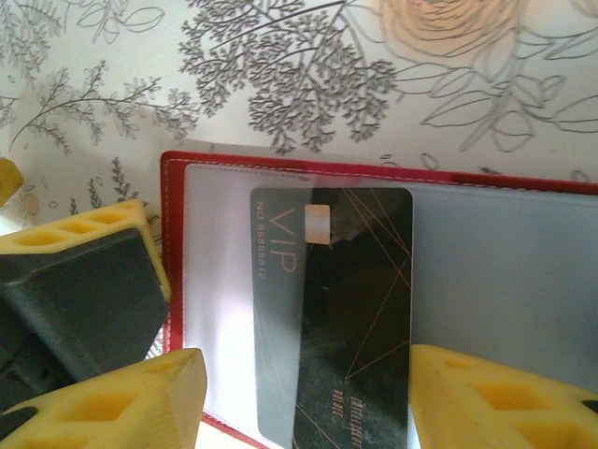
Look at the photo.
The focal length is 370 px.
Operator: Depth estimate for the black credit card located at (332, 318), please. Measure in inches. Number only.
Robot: 4.3
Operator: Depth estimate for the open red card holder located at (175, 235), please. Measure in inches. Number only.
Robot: 5.6
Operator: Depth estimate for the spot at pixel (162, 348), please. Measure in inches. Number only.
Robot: 6.1
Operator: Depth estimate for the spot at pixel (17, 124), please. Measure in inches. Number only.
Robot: 7.3
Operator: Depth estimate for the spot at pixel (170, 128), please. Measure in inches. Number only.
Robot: 5.5
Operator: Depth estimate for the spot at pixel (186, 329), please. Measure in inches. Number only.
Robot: 5.8
